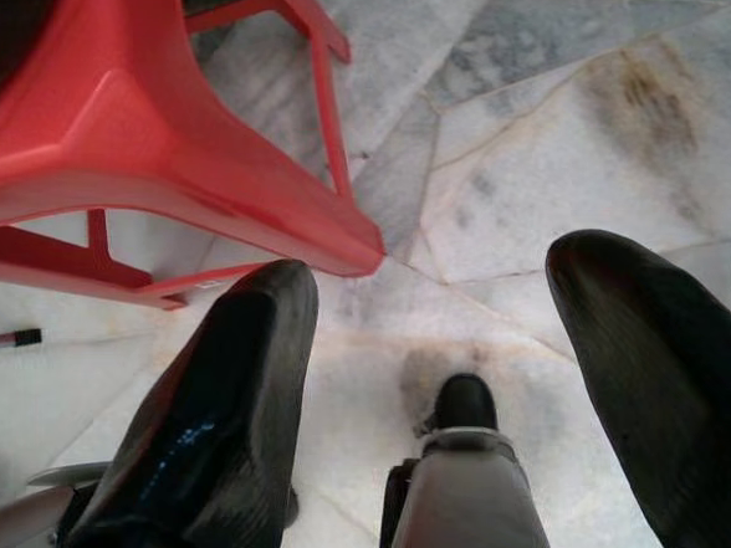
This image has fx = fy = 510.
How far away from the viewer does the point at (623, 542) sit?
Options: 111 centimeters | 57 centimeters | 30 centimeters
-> 57 centimeters
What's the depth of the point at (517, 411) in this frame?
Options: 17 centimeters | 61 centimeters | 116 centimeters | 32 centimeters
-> 61 centimeters
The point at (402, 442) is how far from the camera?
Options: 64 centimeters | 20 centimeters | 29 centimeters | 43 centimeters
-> 64 centimeters
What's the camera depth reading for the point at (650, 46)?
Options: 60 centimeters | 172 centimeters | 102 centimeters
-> 60 centimeters
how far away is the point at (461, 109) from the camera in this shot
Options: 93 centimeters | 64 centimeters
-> 64 centimeters
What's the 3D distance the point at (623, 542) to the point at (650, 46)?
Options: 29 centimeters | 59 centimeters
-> 59 centimeters
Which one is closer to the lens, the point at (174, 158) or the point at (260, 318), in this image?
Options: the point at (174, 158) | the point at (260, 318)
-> the point at (260, 318)
